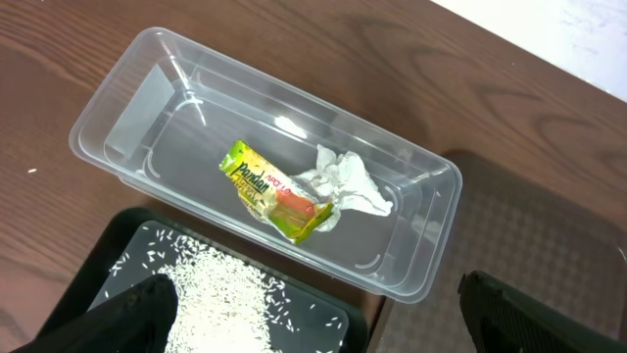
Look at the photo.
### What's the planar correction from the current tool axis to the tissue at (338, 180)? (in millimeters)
The alignment correction needed for the tissue at (338, 180) in gripper coordinates is 24 millimeters to the right and 81 millimeters down.

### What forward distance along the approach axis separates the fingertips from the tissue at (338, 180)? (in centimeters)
23.2 centimeters forward.

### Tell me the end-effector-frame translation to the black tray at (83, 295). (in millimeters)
The fingertips will meet the black tray at (83, 295) after a gripper-frame move of 224 millimeters to the left, 165 millimeters down and 151 millimeters forward.

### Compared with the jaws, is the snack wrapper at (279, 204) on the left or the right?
Looks like left.

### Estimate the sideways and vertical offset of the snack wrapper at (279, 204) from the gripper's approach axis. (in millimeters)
The gripper should go 38 millimeters to the left and 101 millimeters down.

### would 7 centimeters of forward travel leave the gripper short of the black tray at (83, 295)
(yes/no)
Yes

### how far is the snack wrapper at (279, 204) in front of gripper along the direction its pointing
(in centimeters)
About 21.8 centimeters, forward only.

